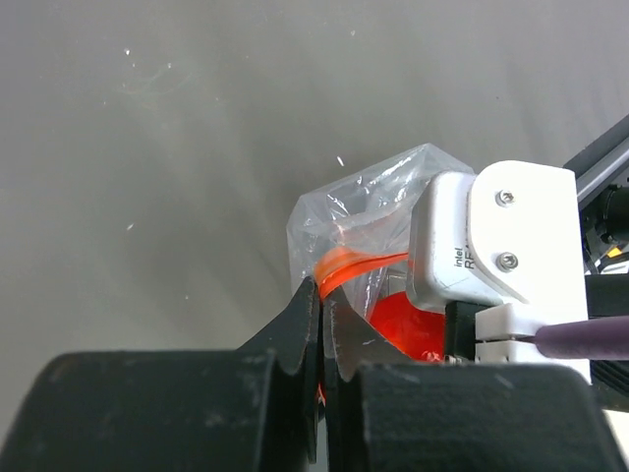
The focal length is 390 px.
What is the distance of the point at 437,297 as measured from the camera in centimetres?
10.7

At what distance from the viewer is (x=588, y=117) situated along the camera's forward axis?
0.42 m

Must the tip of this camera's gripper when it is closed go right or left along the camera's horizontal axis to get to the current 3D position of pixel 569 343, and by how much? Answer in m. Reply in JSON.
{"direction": "right", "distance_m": 0.060}

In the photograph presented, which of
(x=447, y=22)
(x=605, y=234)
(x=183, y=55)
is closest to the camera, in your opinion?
(x=183, y=55)

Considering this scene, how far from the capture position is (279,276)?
258 millimetres

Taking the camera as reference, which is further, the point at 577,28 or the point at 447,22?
the point at 577,28

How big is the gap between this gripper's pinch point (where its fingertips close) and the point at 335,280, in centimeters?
2.0

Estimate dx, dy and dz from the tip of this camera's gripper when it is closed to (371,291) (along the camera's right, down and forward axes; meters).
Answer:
(0.033, 0.017, 0.105)

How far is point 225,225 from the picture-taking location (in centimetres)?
23.7

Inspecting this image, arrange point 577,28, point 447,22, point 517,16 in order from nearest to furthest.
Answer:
1. point 447,22
2. point 517,16
3. point 577,28

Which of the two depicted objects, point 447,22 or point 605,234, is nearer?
point 447,22

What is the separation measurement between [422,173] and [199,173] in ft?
0.49

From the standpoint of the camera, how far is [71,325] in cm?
20.1

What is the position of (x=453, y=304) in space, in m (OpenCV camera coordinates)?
(0.038, 0.019, 0.108)

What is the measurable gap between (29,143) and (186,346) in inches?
5.35

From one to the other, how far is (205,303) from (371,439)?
0.715 feet

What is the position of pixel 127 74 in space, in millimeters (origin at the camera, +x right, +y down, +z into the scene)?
(-103, -87, 204)

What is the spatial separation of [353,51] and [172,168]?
151 mm

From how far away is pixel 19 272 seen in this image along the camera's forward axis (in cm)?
18.9

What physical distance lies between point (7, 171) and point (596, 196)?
528 millimetres

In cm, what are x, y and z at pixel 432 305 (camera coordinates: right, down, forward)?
(3.3, 2.0, 11.3)

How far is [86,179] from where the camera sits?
0.20 metres

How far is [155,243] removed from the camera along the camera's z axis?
0.717 ft

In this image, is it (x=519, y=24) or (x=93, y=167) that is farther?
(x=519, y=24)

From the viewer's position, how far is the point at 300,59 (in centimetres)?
25.2

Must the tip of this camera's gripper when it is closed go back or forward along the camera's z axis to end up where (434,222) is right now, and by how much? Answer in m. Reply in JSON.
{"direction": "back", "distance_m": 0.039}

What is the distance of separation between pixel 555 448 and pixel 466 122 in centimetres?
34.0
